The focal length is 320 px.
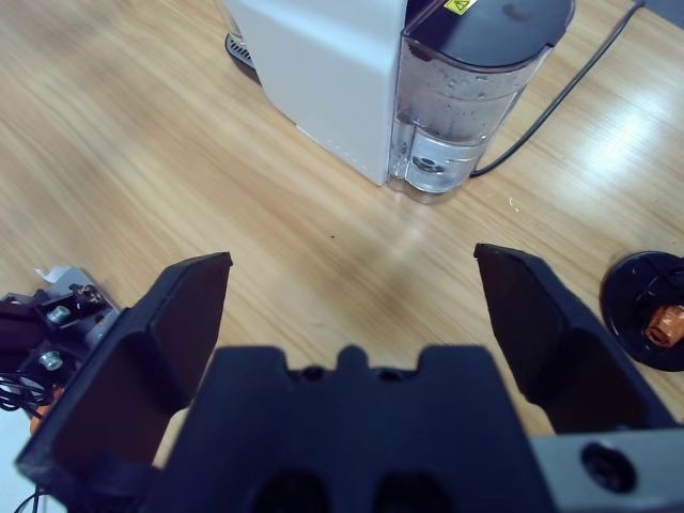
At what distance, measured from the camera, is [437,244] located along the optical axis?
0.320 metres

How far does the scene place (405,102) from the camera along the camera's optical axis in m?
0.219

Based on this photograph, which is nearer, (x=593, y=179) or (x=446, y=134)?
(x=446, y=134)

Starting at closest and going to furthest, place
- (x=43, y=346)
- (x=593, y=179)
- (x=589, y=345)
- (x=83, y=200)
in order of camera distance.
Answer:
1. (x=589, y=345)
2. (x=43, y=346)
3. (x=593, y=179)
4. (x=83, y=200)

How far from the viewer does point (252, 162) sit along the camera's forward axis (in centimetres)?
35.6

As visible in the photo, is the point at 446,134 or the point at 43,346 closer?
the point at 446,134

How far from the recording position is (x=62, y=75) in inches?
16.09

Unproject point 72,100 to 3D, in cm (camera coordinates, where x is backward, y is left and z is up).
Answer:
(-39.5, 35.7, 21.9)

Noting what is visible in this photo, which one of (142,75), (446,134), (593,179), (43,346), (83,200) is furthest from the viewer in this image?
(142,75)

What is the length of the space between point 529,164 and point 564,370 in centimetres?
32.5

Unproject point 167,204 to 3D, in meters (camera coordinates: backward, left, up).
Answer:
(-0.348, 0.201, 0.074)

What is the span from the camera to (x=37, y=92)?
404 mm

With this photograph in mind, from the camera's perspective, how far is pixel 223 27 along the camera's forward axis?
1.356 feet

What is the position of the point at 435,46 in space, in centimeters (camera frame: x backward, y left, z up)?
(-17.3, -4.6, 12.3)

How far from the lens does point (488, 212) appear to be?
32.6cm

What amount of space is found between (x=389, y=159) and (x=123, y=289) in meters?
0.297

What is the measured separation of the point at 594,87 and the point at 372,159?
28.5cm

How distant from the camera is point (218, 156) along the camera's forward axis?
360 mm

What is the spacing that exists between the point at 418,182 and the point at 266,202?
0.527 feet

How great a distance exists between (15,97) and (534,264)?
0.642 meters

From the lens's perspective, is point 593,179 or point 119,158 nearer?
point 593,179

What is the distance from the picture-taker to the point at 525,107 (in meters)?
0.354

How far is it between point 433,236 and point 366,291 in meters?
0.089
